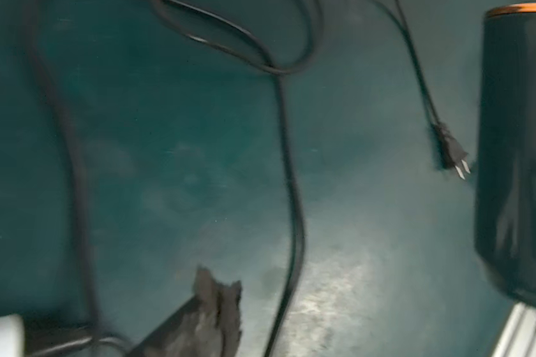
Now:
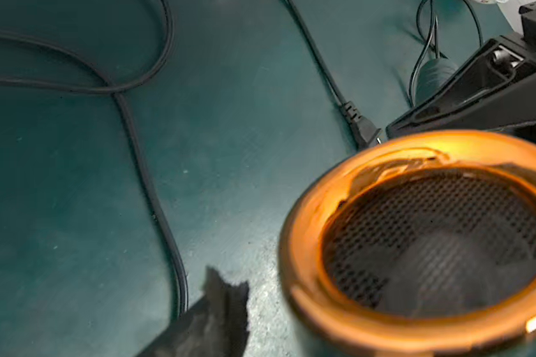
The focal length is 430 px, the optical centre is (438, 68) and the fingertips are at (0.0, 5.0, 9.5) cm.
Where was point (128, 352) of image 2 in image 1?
[256, 291]
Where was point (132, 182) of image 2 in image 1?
[278, 149]
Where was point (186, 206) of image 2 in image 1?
[312, 180]
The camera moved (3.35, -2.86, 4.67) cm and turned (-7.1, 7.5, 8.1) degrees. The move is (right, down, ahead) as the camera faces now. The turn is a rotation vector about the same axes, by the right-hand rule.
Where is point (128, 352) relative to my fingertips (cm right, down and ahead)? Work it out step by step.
Match in image 1: (256, 291)
Lens distortion: small
Corrected for the turn = (256, 291) rotated by (7.1, -7.5, -8.1) degrees = (229, 265)
Disparity in x = 229 − 128 = 101 px
Pixels from centre = 229 − 438 = -209 px
Depth = (focal length × move right − pixels from centre × move ahead) ÷ disparity = (430 × 3.35 − (-209) × 4.67) ÷ 101 = (1440.5 − (-976.03)) ÷ 101 = 2416.53 ÷ 101 = 23.9 cm
Right of the camera ≈ -17.2 cm
Down from the camera ≈ 14.9 cm
Offset = (right, down, depth) − fingertips = (-17.2, 14.9, 23.9) − (0.0, 5.0, 9.5) = (-17.2, 9.9, 14.4) cm
Between the fingers? no
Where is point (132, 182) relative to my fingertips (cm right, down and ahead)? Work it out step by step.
Match in image 1: (278, 149)
Lens distortion: small
Corrected for the turn = (278, 149) rotated by (7.1, -7.5, -8.1) degrees = (224, 124)
Disparity in x = 224 − 132 = 92 px
Pixels from centre = 224 − 438 = -214 px
Depth = (focal length × move right − pixels from centre × move ahead) ÷ disparity = (430 × 3.35 − (-214) × 4.67) ÷ 92 = (1440.5 − (-999.38)) ÷ 92 = 2439.88 ÷ 92 = 26.5 cm
Right of the camera ≈ -18.9 cm
Down from the camera ≈ 6.6 cm
Offset = (right, down, depth) − fingertips = (-18.9, 6.6, 26.5) − (0.0, 5.0, 9.5) = (-18.9, 1.6, 17.0) cm
Between the fingers? no
